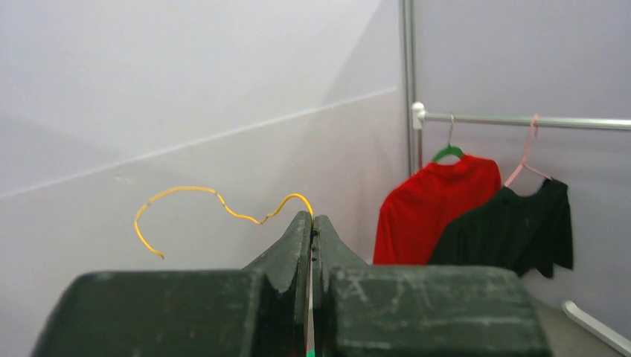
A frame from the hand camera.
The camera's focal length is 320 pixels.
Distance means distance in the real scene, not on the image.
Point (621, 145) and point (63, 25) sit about 42.3 inches from each other.
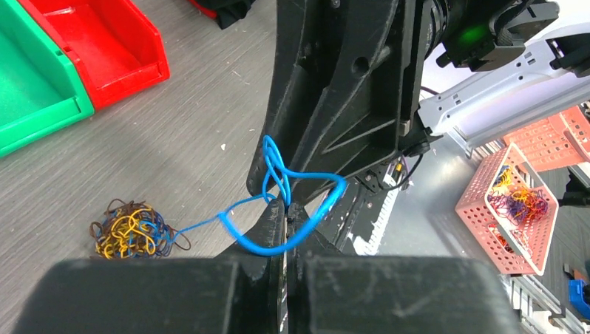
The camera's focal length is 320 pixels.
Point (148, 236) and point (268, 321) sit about 13.0 inches from each other.
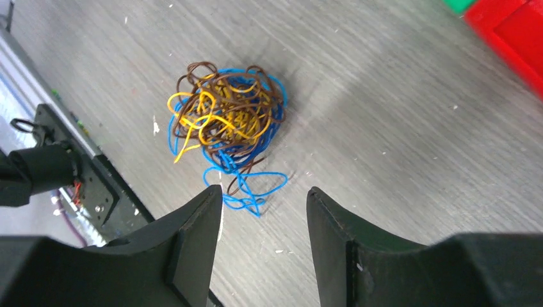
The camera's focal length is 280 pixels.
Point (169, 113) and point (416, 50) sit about 9.4 inches from each other.
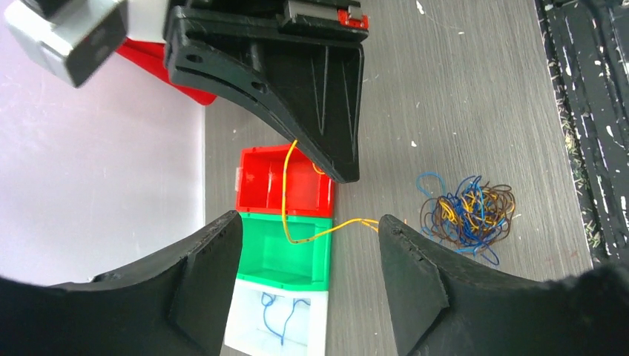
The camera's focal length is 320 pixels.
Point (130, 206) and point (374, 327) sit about 20.8 inches from each other.
